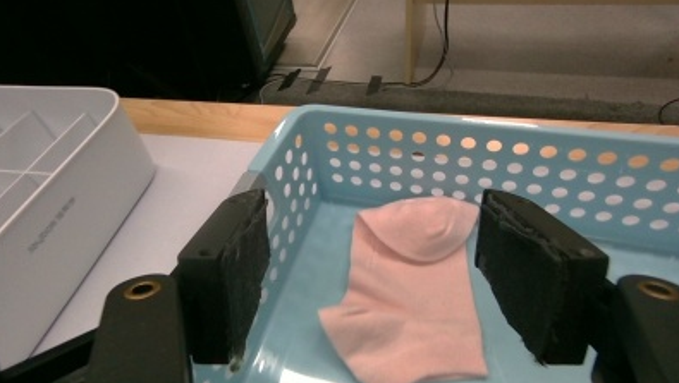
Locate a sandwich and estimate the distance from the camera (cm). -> I can't answer that: there isn't a sandwich in the photo.
How far off is pixel (604, 85) from whoever took this picture? Tell me briefly. -> The distance between the lens and pixel (604, 85) is 145.5 cm.
Which has the larger depth value, the light-blue perforated plastic basket at (528, 151) or pixel (52, 117)? Use a full sentence. -> Between the light-blue perforated plastic basket at (528, 151) and pixel (52, 117), the one lying at greater depth is pixel (52, 117).
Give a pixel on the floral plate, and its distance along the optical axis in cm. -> I don't see any floral plate in this image.
what depth is pixel (105, 176) at
Tell me briefly. -> Looking through the camera, pixel (105, 176) is about 28.4 cm away.
